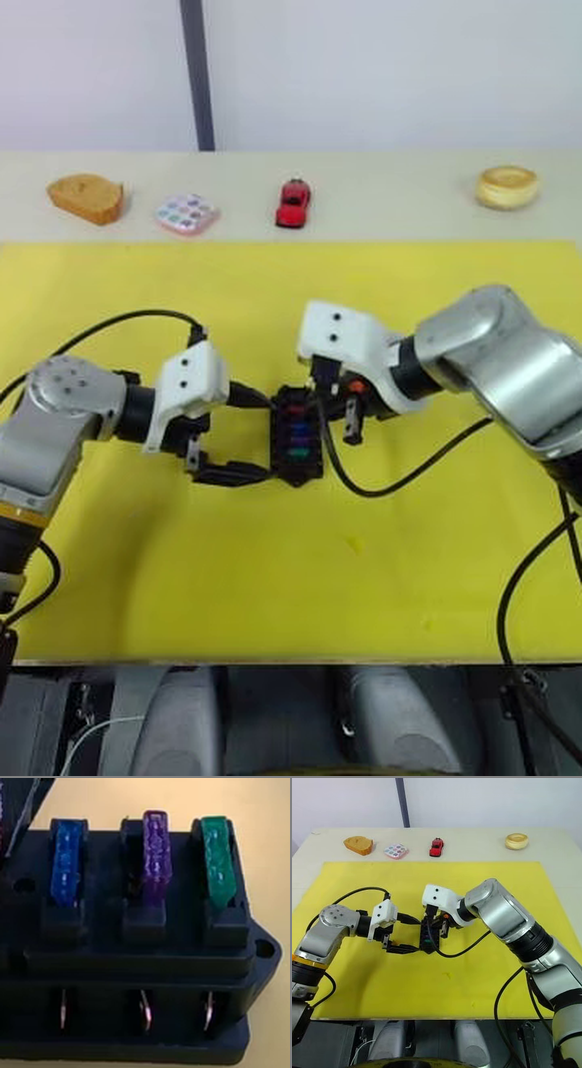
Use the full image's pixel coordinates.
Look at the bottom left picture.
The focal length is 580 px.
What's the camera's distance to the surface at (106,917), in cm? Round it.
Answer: The camera is 12 centimetres from the surface at (106,917).
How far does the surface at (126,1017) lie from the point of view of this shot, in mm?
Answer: Around 129 millimetres.
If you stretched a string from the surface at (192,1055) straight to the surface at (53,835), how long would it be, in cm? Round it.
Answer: Looks like 6 centimetres.
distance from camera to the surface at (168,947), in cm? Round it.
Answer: 12 centimetres.
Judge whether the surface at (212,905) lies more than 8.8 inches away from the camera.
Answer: No
